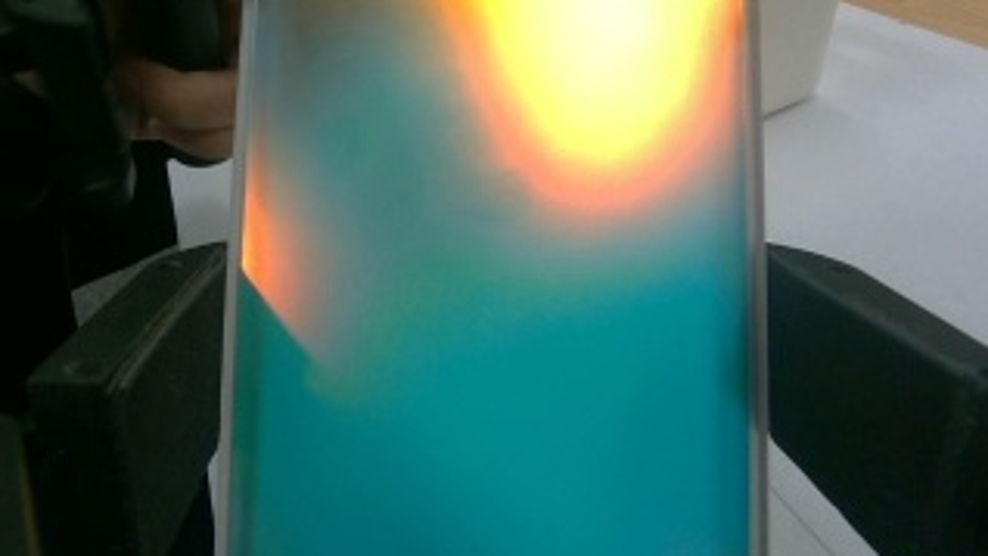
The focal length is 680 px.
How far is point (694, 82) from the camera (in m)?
0.079
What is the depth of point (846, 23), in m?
0.468
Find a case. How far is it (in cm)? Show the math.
Pixel: (501, 265)
Endpoints: (231, 251), (762, 251)
Size in pixels = 762 - 231 = 531 px
True size: about 6.3 cm
Depth = focal length * true size / size in pixels = 680 * 6.3 / 531 = 8.1 cm
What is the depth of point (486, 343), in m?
0.077
